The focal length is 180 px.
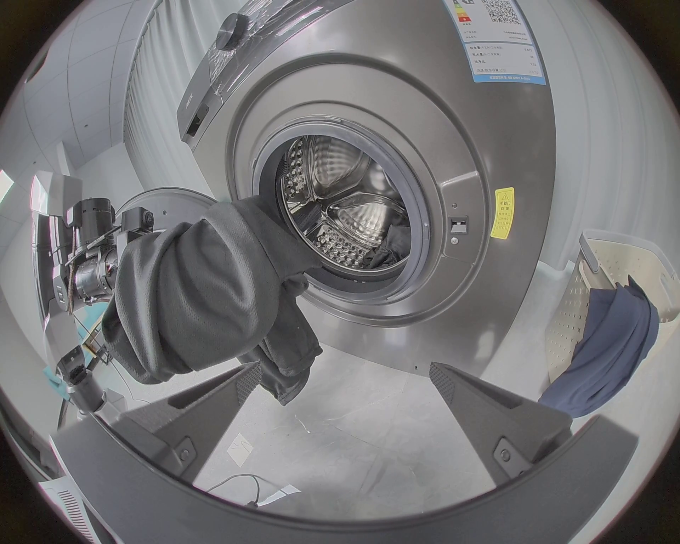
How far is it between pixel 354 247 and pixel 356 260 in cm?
5.8

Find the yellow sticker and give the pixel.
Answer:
(503,213)

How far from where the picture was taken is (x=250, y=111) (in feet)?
0.65

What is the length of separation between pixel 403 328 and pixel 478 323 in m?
0.14

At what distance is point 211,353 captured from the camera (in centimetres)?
12.6

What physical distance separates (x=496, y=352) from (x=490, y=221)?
0.26 meters

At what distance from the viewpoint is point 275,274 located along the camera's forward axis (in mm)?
162

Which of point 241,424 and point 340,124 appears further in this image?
point 241,424

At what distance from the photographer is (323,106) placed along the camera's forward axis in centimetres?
16.2

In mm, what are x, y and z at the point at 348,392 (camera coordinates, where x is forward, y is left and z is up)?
(494, -25, -364)

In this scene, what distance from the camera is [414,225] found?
203mm

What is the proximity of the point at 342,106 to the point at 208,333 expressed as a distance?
253 mm

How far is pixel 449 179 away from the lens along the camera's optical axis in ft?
0.51

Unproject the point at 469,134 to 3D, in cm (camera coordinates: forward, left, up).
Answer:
(11.5, -11.3, 11.9)

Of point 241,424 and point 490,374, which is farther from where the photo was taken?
point 241,424

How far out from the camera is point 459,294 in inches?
9.08

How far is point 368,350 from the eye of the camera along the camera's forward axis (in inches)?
19.68
